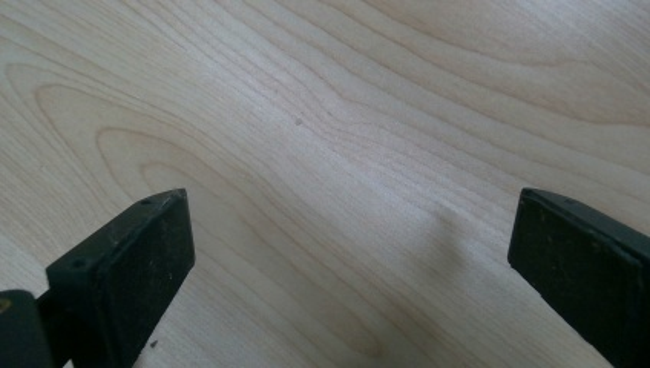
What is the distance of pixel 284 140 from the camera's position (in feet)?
0.40

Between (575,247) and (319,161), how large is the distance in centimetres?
7.8

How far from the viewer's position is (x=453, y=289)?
0.11m

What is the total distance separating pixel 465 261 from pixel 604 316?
0.171ft

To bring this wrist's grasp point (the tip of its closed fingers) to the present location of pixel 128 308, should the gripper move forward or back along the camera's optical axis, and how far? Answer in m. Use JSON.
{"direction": "back", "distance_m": 0.049}

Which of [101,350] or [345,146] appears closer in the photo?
[101,350]

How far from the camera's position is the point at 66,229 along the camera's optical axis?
115 mm

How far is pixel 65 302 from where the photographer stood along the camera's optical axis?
56mm

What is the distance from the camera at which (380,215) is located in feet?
0.39

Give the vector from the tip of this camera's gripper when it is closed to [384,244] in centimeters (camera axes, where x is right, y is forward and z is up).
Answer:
(1.2, 0.4, -1.5)

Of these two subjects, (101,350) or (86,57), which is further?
(86,57)

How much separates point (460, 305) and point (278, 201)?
7.2 cm

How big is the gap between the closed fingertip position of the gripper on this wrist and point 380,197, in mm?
13

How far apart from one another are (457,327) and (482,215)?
0.04 m

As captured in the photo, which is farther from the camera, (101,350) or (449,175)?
(449,175)

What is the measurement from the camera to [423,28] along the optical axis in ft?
0.43

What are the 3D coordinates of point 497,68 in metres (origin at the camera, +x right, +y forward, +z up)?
(0.067, 0.128, 0.045)

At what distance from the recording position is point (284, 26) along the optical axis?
0.13m

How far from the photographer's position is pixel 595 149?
0.404ft

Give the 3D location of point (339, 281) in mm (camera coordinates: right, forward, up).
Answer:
(5, 114, -33)

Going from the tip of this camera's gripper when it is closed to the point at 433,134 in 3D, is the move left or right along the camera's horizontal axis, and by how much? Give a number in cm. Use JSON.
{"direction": "right", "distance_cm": 3.1}

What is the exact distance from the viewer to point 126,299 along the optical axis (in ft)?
0.21

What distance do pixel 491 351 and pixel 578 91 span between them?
0.10 metres

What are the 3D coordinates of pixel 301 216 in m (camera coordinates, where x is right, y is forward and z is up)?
(-0.008, 0.118, -0.012)

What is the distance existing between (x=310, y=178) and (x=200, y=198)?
4.0cm
